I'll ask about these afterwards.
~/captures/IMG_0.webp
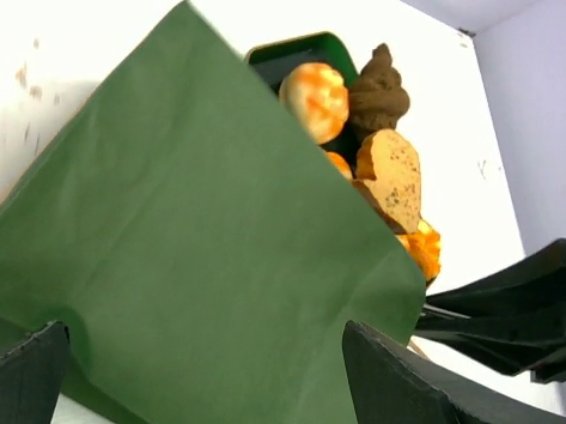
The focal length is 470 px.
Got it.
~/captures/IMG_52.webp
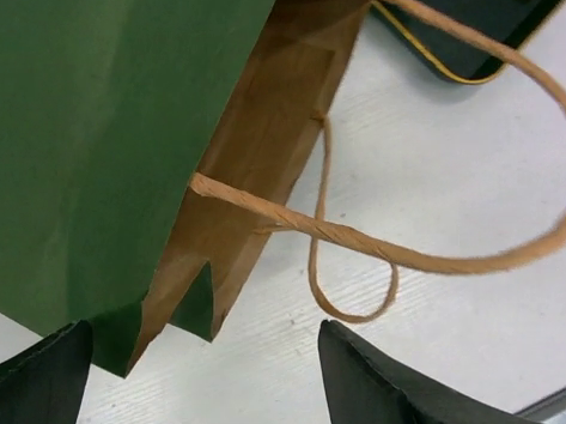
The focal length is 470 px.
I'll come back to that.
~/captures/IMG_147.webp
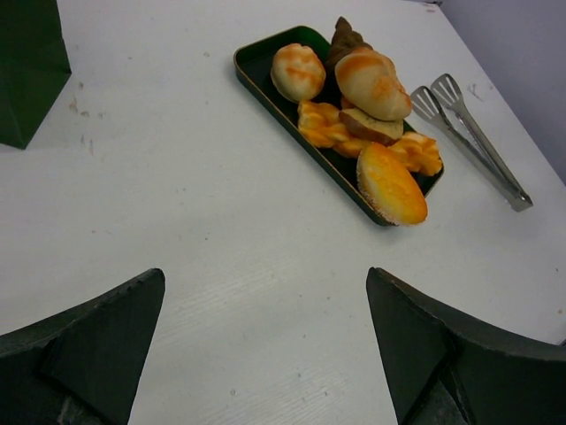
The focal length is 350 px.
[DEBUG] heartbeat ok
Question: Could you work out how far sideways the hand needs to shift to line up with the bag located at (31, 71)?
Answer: Left 212 mm.

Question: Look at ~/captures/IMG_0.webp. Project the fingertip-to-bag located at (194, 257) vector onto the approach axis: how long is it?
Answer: ~80 mm.

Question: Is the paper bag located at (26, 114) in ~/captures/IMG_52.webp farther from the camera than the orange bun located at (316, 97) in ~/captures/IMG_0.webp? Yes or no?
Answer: No.

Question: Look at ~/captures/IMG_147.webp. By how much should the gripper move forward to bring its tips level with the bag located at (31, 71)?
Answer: ~208 mm.

